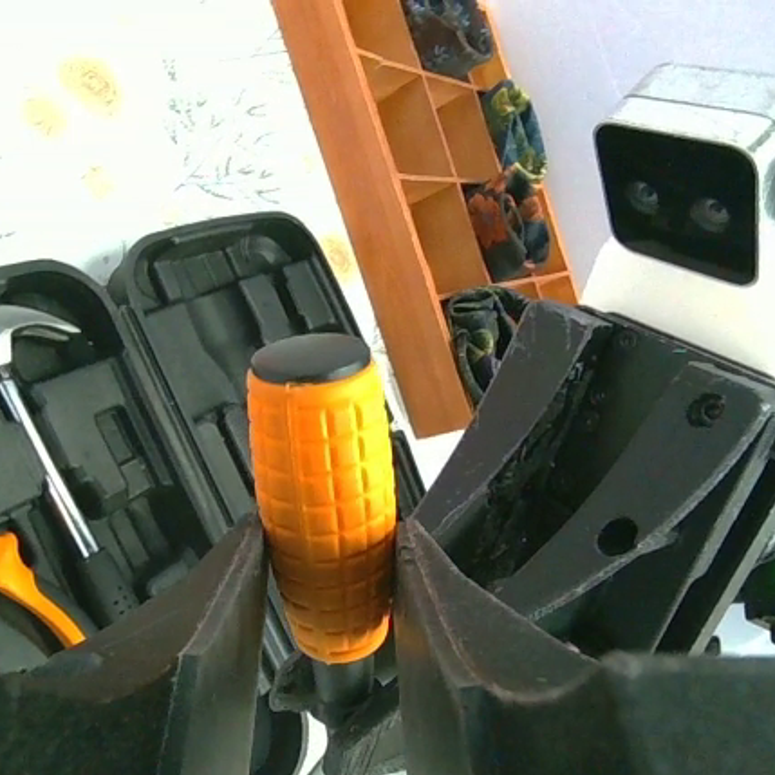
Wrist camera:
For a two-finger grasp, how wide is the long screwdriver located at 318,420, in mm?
~24 millimeters
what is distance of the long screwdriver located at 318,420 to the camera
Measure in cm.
~11.6 centimeters
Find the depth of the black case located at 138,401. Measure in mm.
~304 millimeters
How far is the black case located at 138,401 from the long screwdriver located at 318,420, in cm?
~20.7 centimeters
